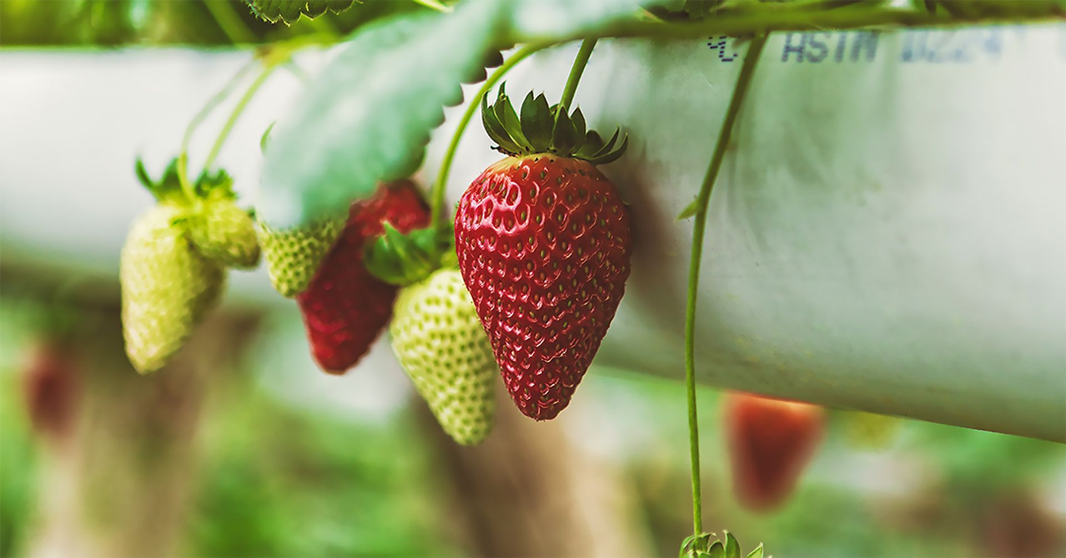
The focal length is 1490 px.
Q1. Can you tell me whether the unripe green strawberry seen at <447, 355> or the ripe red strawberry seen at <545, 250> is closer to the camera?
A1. the ripe red strawberry

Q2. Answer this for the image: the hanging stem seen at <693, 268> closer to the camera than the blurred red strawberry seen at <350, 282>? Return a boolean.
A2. true

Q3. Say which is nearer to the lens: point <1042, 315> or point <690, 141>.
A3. point <1042, 315>

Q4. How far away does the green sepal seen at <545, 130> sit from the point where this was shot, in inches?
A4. about 9.8 inches

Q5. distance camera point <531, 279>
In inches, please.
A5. about 9.6 inches

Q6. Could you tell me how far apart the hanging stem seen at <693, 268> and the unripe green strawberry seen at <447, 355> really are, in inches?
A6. about 2.3 inches

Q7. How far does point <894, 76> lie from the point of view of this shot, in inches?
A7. about 9.0 inches

